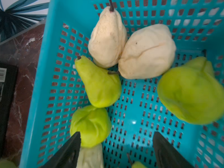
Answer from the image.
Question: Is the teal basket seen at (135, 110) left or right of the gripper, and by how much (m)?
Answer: right 0.037

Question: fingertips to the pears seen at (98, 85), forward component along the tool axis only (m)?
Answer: 0.065

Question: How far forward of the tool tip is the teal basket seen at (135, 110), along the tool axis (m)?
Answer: 0.080

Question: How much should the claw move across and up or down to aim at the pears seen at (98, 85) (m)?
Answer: left 0.028 and up 0.019

